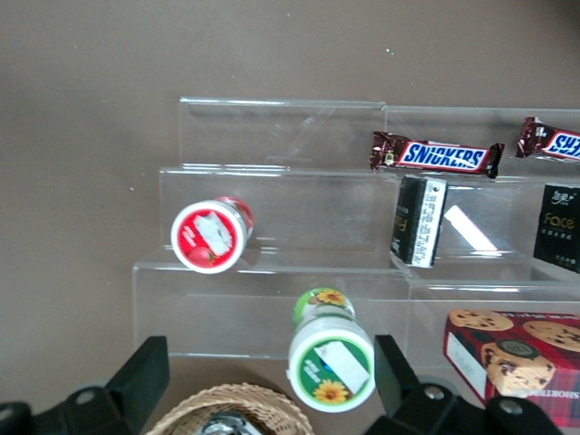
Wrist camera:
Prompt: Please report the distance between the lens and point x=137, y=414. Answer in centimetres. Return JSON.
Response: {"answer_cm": 11.3}

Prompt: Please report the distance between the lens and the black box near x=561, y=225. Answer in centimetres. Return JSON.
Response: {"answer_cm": 31.0}

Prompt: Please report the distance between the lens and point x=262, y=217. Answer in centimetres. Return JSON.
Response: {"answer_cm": 43.3}

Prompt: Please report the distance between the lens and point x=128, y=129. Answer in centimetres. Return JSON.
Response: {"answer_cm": 42.3}

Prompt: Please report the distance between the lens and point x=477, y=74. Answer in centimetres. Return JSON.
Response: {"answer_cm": 41.2}

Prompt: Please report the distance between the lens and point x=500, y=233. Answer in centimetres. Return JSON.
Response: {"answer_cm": 42.9}

